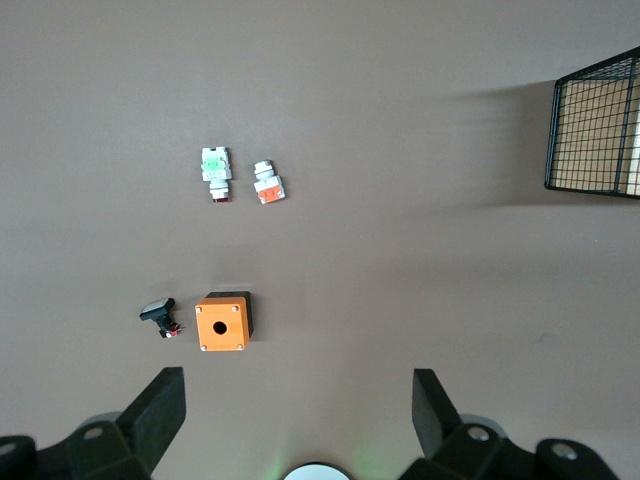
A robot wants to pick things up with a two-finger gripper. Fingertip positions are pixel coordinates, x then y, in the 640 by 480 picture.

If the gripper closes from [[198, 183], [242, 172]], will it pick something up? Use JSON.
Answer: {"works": true}

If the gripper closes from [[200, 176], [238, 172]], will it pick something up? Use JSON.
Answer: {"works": true}

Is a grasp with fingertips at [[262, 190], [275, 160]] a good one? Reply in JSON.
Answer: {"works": false, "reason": "finger_hits_object"}

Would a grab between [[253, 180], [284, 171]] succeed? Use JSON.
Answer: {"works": true}

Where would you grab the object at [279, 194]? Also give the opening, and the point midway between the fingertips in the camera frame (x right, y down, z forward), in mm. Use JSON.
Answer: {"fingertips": [[252, 186], [287, 176]], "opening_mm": 58, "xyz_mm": [-83, -98, 603]}

